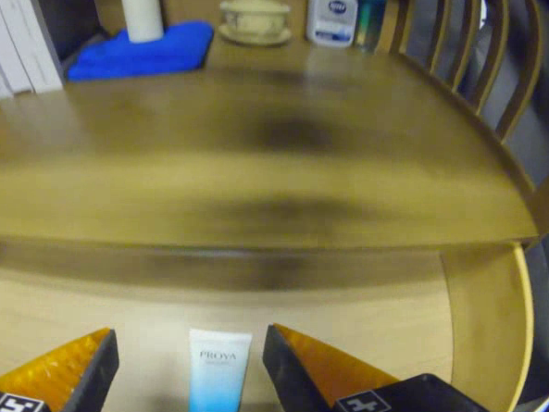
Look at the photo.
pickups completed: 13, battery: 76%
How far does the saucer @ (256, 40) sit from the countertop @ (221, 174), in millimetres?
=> approx. 235 mm
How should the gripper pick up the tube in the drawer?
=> Grip it gently by its sides, so that it isn't squeezed hard enough to push out what's inside.
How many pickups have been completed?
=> 13 pickups have been completed.
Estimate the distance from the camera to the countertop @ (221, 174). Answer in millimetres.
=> approx. 159 mm
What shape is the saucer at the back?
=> The saucer is round.
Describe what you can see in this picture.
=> A gripper with orange fingers is over an open wooden drawer holding a white and blue tube, with a blue cloth, a cup on a saucer and some bottles on the wooden surface above.
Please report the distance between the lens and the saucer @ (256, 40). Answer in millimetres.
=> approx. 289 mm
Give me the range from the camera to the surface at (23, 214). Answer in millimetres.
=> approx. 122 mm
